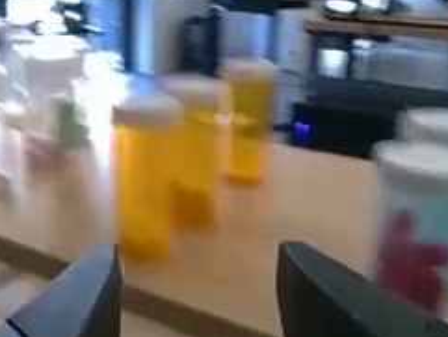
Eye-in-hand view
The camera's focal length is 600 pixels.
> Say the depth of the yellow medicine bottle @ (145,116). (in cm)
About 21 cm
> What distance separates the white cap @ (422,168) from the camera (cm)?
About 15 cm
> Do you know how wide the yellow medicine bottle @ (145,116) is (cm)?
About 2 cm
